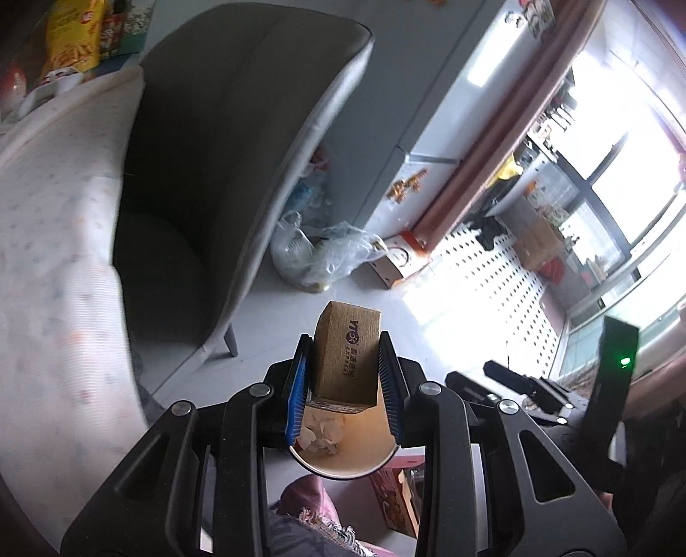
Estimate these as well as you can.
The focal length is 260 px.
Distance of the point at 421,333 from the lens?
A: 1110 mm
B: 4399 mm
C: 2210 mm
A

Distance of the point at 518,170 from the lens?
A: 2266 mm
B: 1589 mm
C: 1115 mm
C

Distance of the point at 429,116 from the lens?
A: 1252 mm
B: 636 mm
B

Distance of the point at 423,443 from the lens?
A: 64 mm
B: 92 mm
A

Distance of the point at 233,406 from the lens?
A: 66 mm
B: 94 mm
A

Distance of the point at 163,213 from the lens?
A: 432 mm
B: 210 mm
A

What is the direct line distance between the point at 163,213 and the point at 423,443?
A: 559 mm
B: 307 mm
A

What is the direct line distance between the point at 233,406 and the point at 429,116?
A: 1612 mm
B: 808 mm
B

